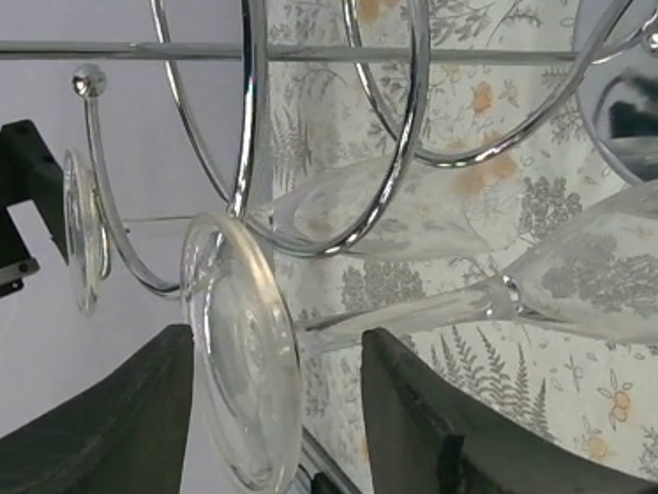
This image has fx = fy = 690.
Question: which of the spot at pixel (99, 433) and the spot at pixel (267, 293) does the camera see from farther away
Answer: the spot at pixel (267, 293)

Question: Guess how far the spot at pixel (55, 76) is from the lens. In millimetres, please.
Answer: 768 millimetres

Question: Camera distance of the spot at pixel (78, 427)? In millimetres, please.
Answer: 86 millimetres

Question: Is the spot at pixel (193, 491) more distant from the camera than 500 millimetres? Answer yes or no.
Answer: yes

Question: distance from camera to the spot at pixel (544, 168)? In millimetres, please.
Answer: 411 millimetres

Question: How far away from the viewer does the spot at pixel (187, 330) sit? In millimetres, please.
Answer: 133 millimetres

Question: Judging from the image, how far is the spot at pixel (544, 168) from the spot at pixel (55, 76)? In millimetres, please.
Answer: 583 millimetres

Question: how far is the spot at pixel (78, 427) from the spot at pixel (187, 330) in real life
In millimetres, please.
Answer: 48 millimetres

